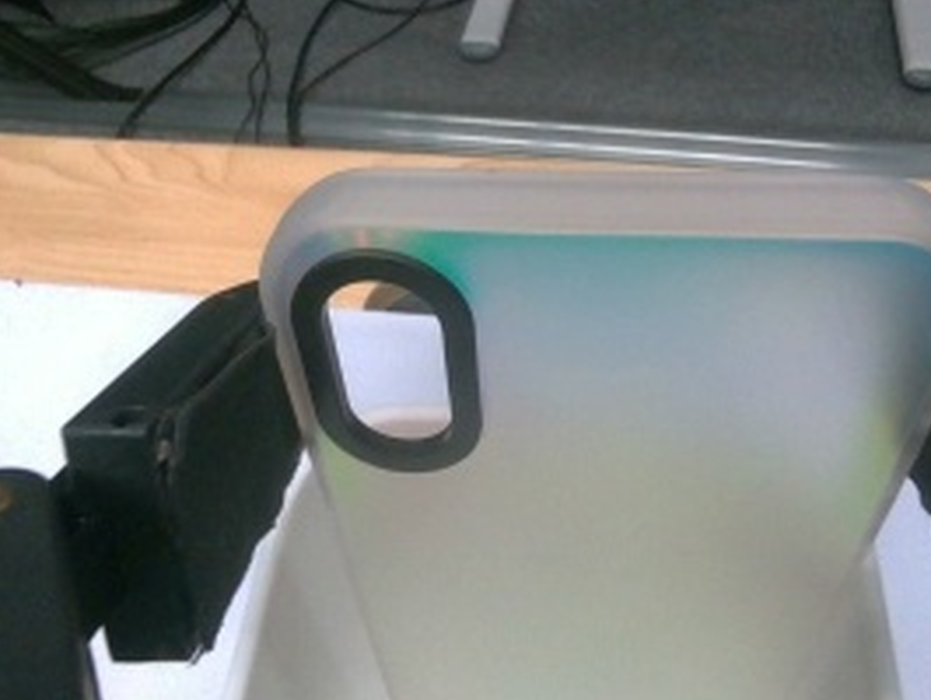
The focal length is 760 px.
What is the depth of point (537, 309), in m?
0.075
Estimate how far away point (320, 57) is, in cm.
139.4
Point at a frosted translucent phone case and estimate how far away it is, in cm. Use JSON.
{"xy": [722, 320], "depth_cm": 7.5}
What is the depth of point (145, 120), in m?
1.325
